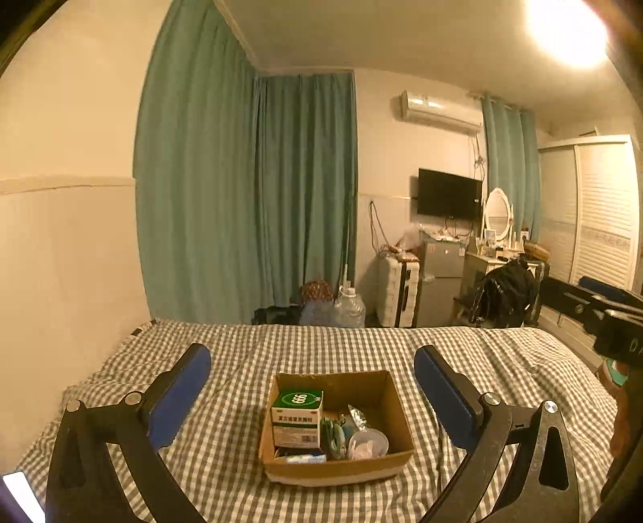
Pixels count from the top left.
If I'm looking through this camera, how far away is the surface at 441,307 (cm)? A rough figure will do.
192
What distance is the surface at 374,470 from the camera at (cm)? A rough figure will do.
27
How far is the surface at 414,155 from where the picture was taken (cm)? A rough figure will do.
200
